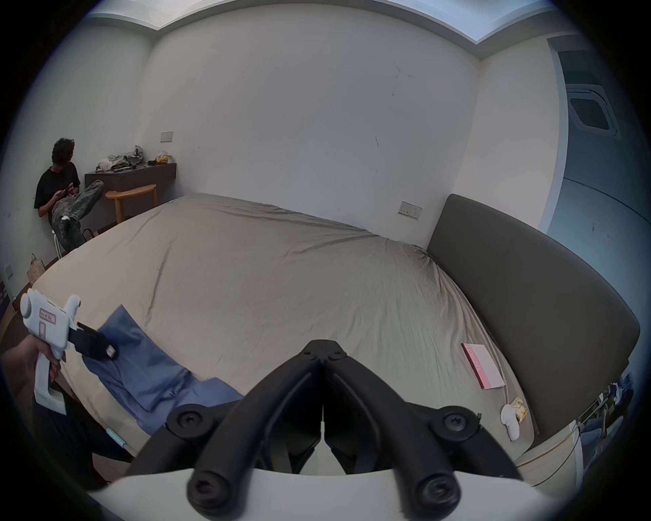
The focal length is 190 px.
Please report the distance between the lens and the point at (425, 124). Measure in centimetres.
Somewhere near 101.4 centimeters.

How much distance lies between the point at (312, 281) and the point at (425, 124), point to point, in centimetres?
Just about 132.2 centimeters.

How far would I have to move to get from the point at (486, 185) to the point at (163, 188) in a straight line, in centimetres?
It's about 247.3 centimeters.

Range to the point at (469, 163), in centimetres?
I'd estimate 101.5 centimeters.

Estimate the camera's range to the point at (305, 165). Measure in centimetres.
The camera is 123.4 centimeters from the point at (305, 165).

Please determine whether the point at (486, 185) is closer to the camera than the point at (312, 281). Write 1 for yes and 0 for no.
0

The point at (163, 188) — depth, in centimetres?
That's 122.9 centimeters.

